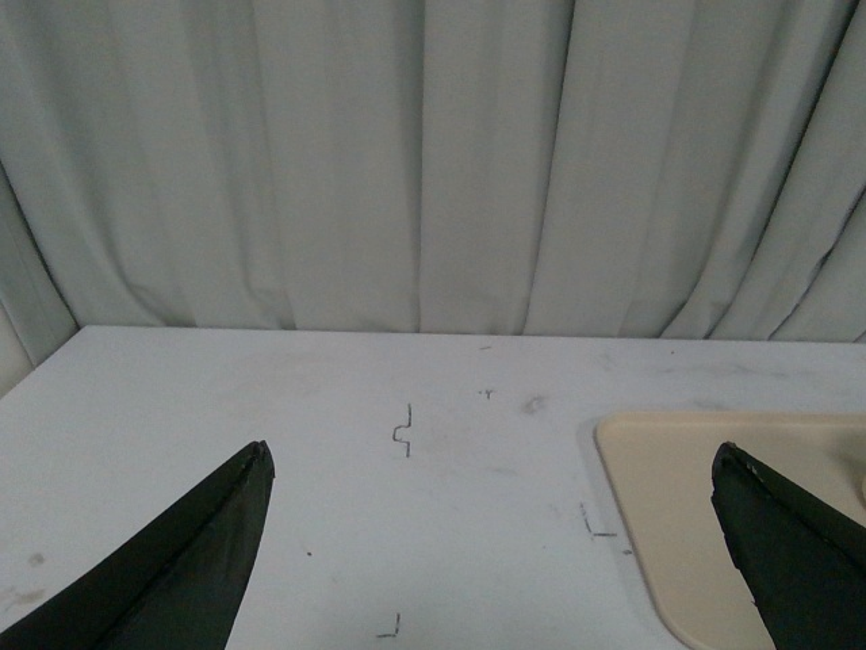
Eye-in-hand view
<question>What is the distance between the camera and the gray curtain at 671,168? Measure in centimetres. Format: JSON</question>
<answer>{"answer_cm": 50.2}</answer>
